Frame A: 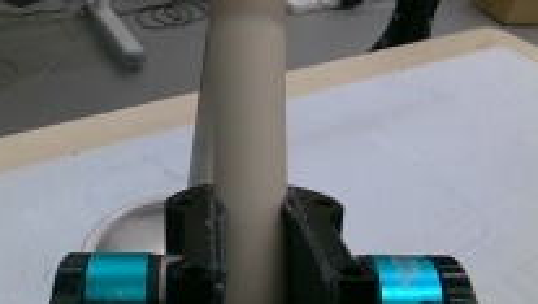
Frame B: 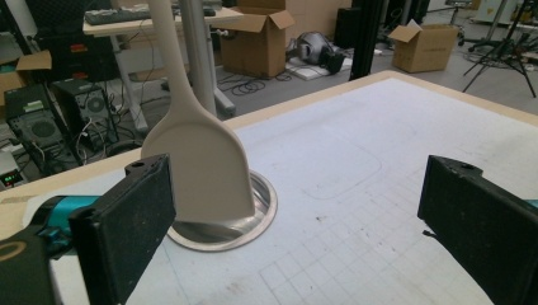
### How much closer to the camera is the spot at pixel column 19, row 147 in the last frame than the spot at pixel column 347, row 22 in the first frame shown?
37.8 inches

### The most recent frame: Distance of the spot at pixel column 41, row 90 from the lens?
55.7 inches

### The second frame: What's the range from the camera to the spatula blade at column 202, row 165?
9.8 inches

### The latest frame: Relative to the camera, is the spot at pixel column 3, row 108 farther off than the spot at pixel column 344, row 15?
Nope

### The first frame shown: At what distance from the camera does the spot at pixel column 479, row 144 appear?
23.0 inches

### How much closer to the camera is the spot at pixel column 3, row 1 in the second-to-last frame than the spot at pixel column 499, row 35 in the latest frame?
44.6 inches

